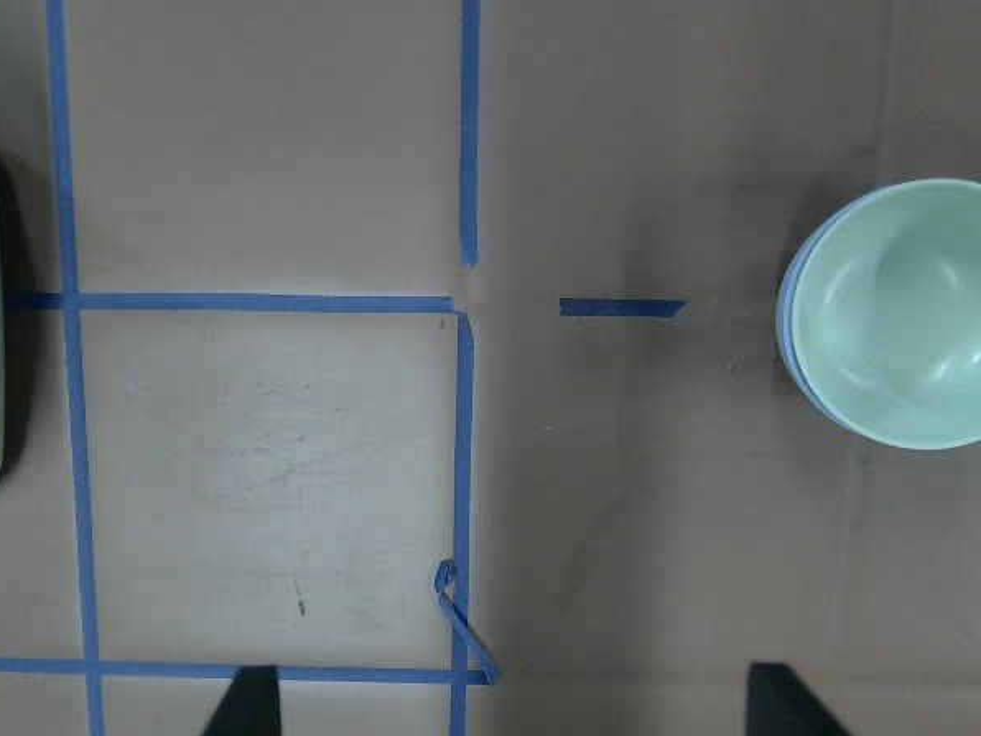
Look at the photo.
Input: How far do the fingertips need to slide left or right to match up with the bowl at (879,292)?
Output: Centering the tool tip on the bowl at (879,292) calls for a sideways translation of 0.233 metres to the right.
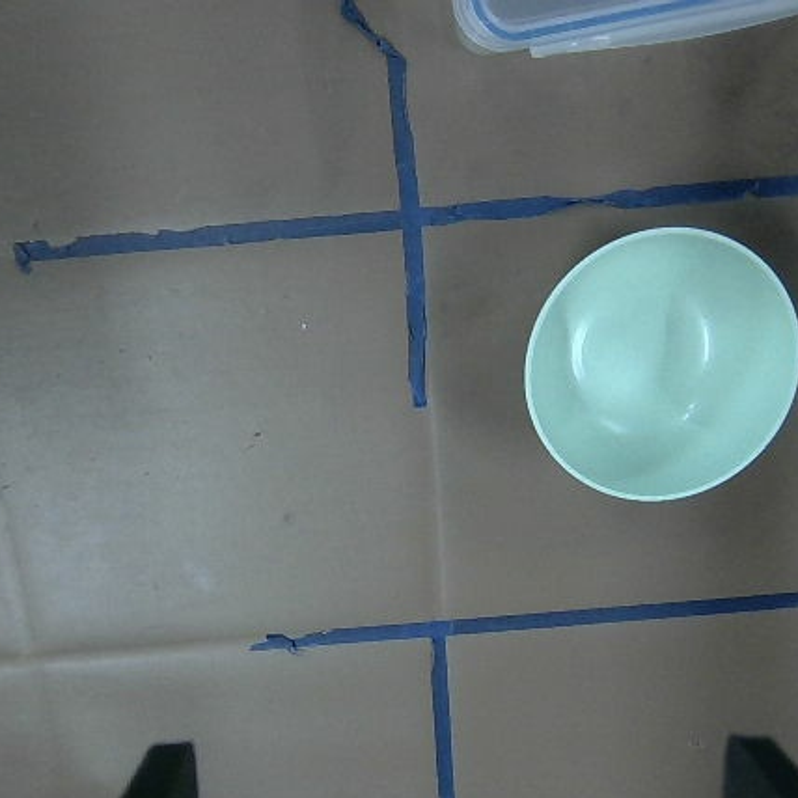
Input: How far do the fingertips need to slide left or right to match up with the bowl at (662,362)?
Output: Centering the tool tip on the bowl at (662,362) calls for a sideways translation of 0.132 metres to the right.
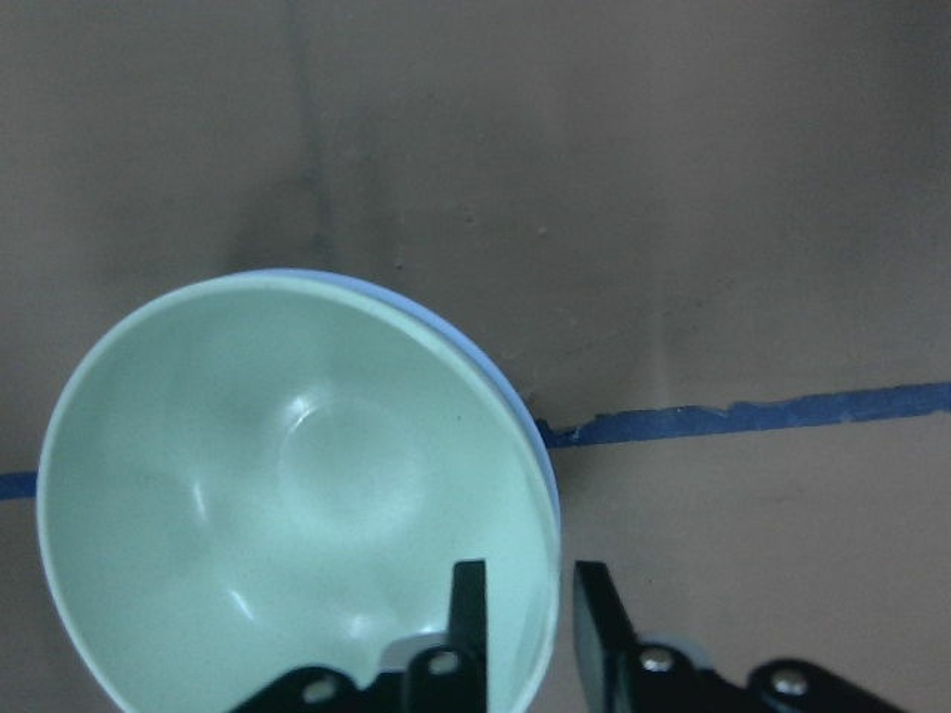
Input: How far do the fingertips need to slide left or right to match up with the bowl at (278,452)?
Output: Centering the tool tip on the bowl at (278,452) calls for a sideways translation of 0.075 metres to the left.
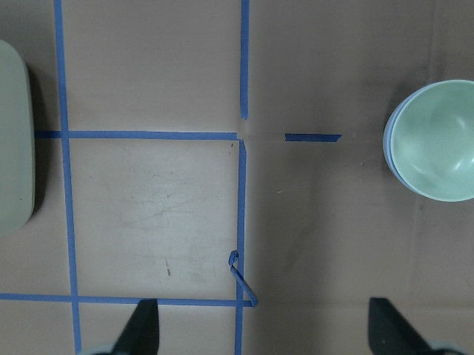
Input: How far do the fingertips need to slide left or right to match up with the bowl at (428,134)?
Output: Centering the tool tip on the bowl at (428,134) calls for a sideways translation of 0.233 metres to the right.
